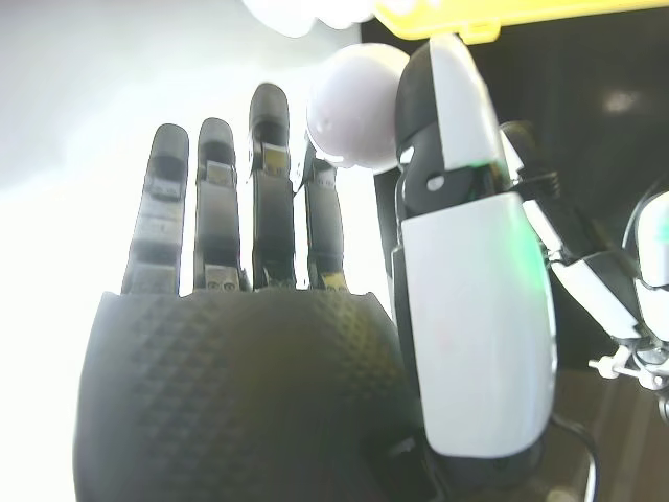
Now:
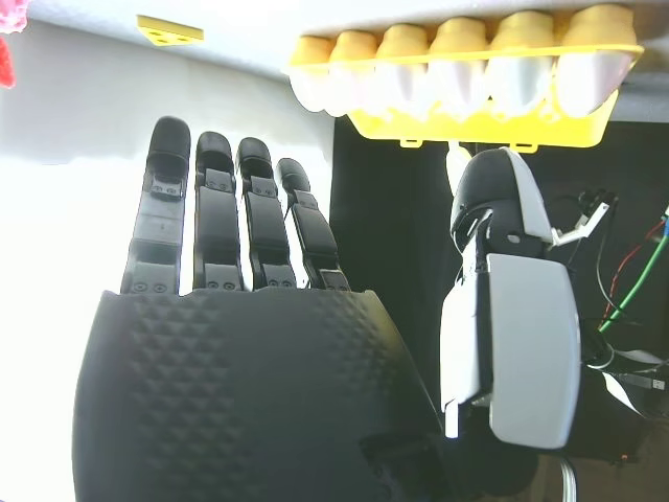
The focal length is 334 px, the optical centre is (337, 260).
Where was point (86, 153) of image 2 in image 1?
[10, 194]
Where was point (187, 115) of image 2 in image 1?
[126, 88]
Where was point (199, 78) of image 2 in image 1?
[123, 24]
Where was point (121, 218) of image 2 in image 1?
[92, 256]
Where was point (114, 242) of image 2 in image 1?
[96, 285]
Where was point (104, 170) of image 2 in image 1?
[43, 208]
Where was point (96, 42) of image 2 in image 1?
out of view
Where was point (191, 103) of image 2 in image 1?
[125, 66]
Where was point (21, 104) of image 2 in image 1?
out of view
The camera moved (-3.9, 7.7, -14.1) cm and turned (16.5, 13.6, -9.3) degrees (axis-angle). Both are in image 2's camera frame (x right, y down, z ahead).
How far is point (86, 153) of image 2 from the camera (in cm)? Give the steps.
In image 1: (10, 194)
Lens distortion: too large to triangulate
Estimated depth ≈ 33.0 cm
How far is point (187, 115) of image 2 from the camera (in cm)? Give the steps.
In image 1: (126, 88)
Lens distortion: too large to triangulate
Estimated depth ≈ 40.4 cm
